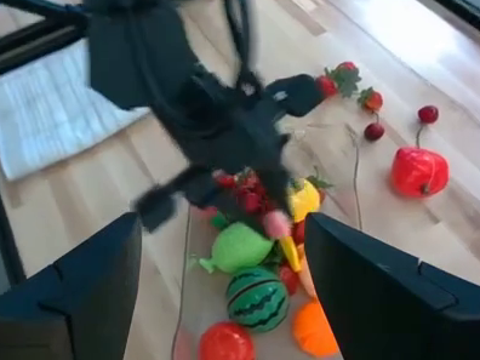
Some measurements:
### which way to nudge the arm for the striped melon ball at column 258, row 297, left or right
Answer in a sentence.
In the photo, the striped melon ball at column 258, row 297 is found to the right of the gripper.

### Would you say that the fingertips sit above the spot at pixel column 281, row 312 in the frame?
Yes.

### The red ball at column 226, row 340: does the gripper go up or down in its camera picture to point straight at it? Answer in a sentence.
To aim directly at the red ball at column 226, row 340, the end effector must shift, in its own camera frame, down.

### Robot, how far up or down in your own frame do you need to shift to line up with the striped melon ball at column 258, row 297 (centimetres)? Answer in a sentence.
In the end effector frame, the vertical misalignment between the approach axis and the striped melon ball at column 258, row 297 is 19 cm down.

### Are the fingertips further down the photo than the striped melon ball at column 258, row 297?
No.

